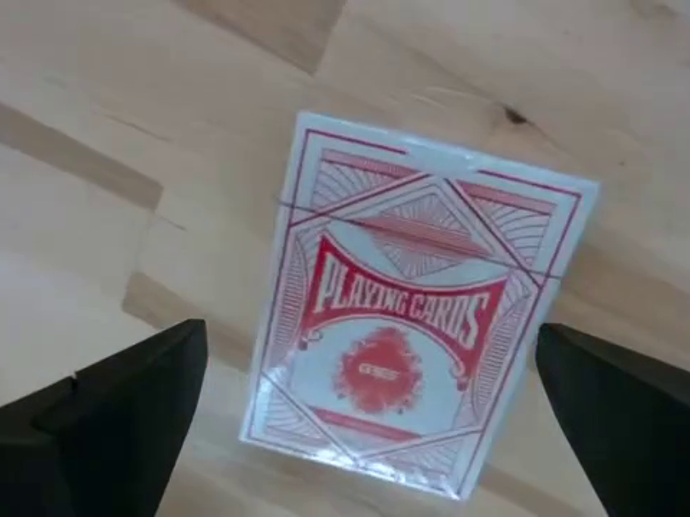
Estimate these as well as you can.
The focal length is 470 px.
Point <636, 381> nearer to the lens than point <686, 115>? Yes
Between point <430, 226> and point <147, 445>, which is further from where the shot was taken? point <430, 226>
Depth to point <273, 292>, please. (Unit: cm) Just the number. 11.4
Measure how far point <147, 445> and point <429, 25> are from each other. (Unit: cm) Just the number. 10.7
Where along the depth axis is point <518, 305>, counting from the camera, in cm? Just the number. 10.8
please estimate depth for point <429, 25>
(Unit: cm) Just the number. 11.0
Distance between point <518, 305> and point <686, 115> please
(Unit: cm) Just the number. 6.0
